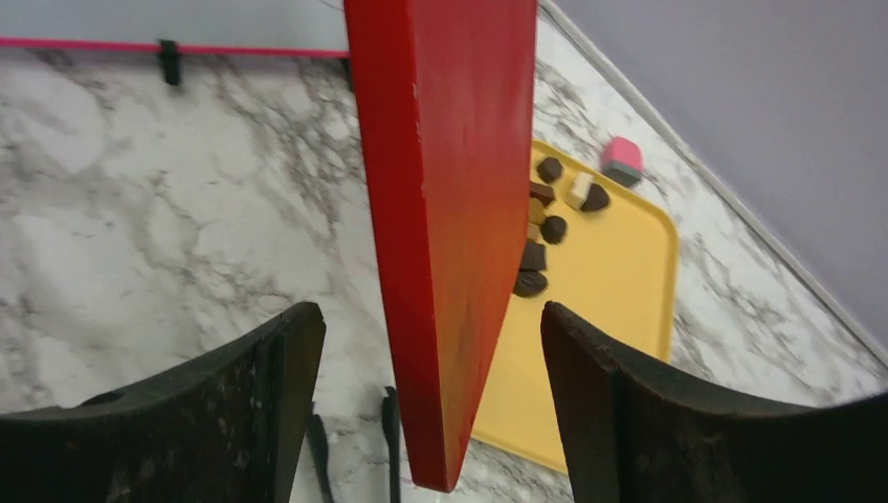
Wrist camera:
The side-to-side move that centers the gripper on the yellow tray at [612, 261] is 17.9 cm to the right.
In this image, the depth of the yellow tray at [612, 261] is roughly 47.7 cm.
